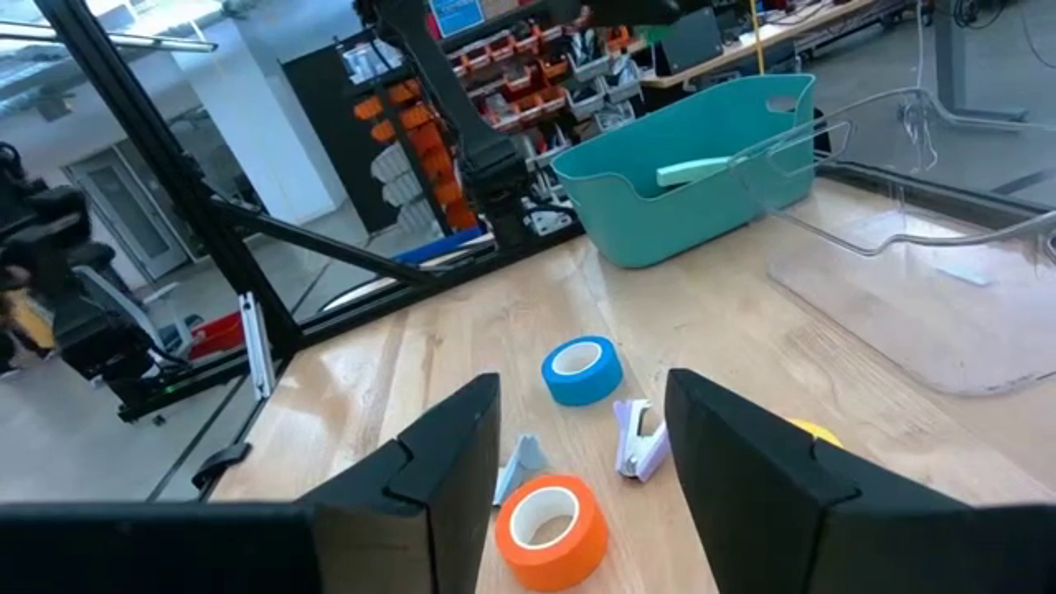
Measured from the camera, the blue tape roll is 452 mm away.
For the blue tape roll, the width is 59 mm.
